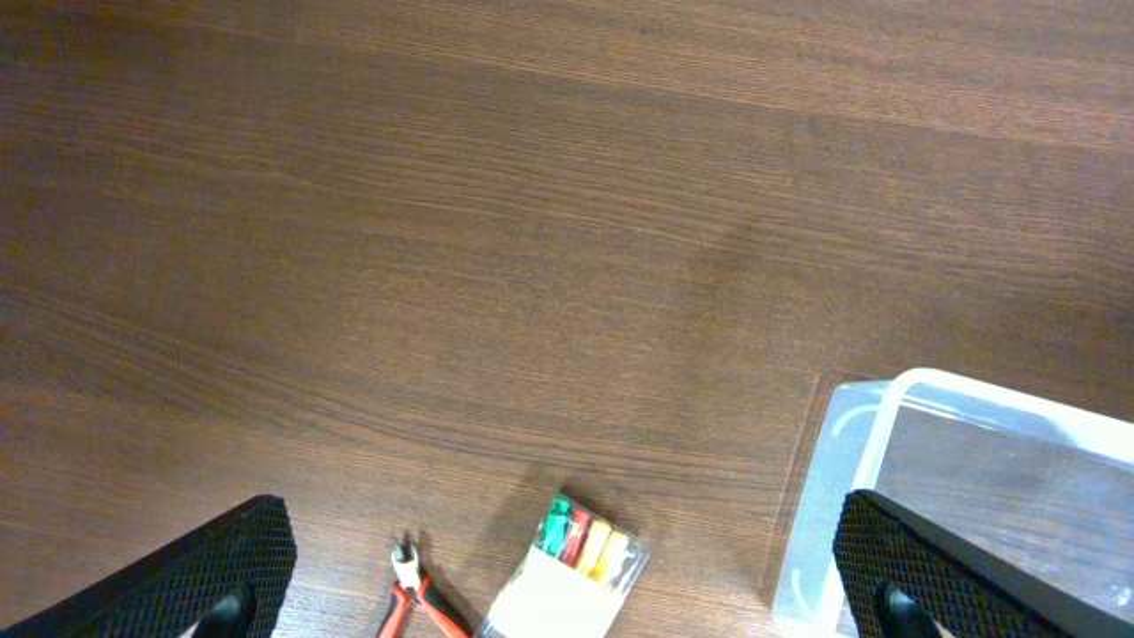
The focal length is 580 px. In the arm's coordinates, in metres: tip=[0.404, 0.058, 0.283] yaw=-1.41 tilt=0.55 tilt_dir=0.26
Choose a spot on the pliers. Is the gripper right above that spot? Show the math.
Pliers: at (415, 591)
Spot straight below the gripper: (590, 411)
Offset right in the picture: about -0.112 m
Offset up in the picture: about -0.119 m
Picture right, in the arm's axes = (cos(yaw), sin(yaw)) = (cos(-1.41), sin(-1.41)) = (0.160, -0.987)
Picture up, in the arm's axes = (-sin(yaw), cos(yaw)) = (0.987, 0.160)
Move = offset right * picture right + offset up * picture up = -0.112 * (0.160, -0.987) + (-0.119) * (0.987, 0.160) = (-0.135, 0.092) m
New position = tip + move = (0.404, 0.058) + (-0.135, 0.092) = (0.269, 0.150) m
Length of the move = sqrt((-0.135)^2 + 0.092^2) = 0.163 m
Lined up (within 0.02 m)? 0.163 >= 0.02, so no
